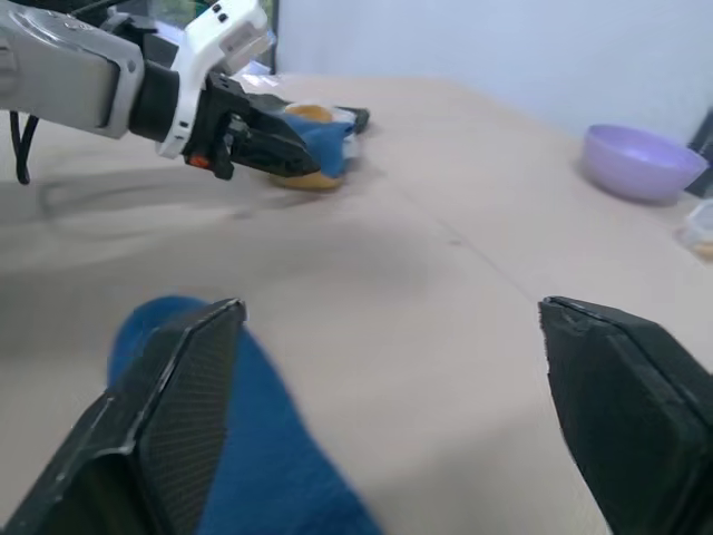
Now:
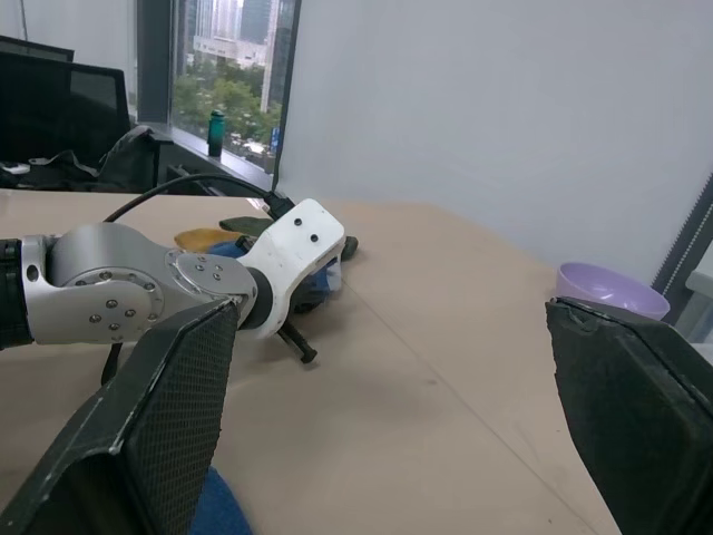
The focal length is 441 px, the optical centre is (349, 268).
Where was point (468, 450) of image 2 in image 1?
[495, 301]
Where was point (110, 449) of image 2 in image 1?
on the gripper
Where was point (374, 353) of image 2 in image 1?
[392, 216]
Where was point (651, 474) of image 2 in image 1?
on the gripper
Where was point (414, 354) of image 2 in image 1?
[435, 217]
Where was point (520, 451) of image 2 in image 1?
hidden
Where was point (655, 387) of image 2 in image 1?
on the gripper
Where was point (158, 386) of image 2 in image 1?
on the gripper
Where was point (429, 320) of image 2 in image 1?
[448, 186]
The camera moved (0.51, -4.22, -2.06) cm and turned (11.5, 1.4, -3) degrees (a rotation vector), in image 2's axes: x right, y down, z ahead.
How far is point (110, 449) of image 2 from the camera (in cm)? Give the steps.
Match in image 1: it moves with the camera, so can't triangulate
Depth by eye ≈ 5.5 cm
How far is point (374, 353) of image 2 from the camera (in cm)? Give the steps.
Match in image 1: (392, 216)
Lens distortion: small
Corrected for the turn = (392, 216) rotated by (-11.5, -1.4, 3) degrees = (381, 307)
Parallax in y = 307 - 353 = -46 px
Pixels from centre = 307 - 268 = 39 px
Depth = (focal length × move down - pixels from centre × move ahead) / parallax = (441 × (-4.22) - 39 × (-2.06)) / (-46) = (-1861.02 - (-80.34)) / (-46) = -1780.68 / (-46) = 38.7 cm
